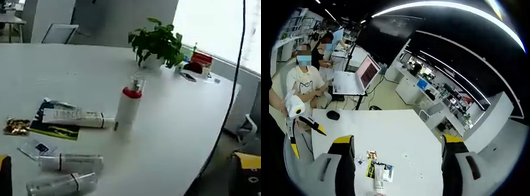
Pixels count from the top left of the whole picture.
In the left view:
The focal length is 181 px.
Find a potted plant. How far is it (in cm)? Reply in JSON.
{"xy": [156, 42], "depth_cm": 111.7}
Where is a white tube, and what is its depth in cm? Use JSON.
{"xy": [76, 119], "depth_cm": 43.6}
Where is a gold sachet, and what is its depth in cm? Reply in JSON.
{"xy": [17, 126], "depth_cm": 36.8}
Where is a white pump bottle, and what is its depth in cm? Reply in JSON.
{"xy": [126, 109], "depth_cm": 41.9}
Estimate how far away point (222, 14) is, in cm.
218.8
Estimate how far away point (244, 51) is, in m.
2.05
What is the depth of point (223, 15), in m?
2.18
